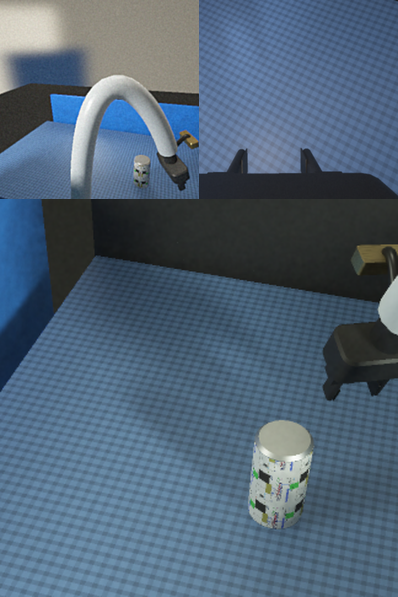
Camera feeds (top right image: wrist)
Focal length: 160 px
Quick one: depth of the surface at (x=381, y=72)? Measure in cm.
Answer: Roughly 30 centimetres from the viewpoint.
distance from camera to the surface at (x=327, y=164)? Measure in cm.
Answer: Its depth is about 25 centimetres.
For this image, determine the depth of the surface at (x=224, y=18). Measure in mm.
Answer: Close to 313 millimetres.
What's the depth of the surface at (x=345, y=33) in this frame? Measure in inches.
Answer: Roughly 13 inches from the viewpoint.
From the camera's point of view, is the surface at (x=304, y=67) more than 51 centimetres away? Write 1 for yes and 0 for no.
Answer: 0
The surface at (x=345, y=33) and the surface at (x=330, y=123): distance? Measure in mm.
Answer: That's roughly 172 millimetres.
